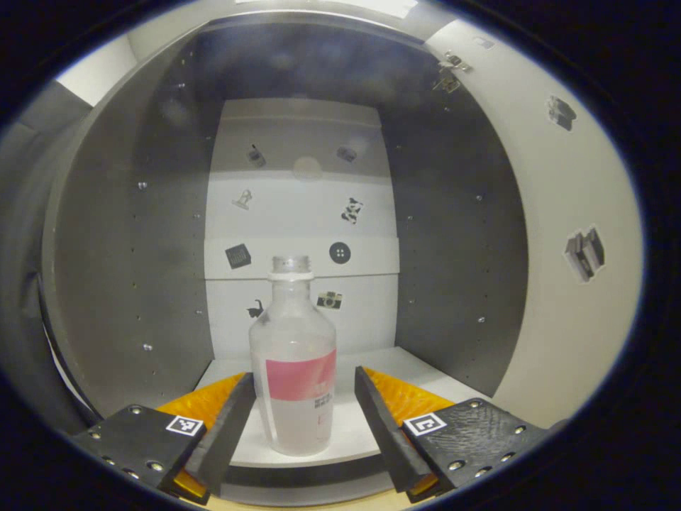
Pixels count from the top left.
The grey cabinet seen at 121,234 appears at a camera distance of 14 centimeters.
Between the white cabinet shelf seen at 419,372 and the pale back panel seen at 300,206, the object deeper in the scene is the pale back panel.
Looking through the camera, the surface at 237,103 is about 47 centimeters away.
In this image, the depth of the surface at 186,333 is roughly 29 centimeters.
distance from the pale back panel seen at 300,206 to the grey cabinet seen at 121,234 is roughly 43 centimeters
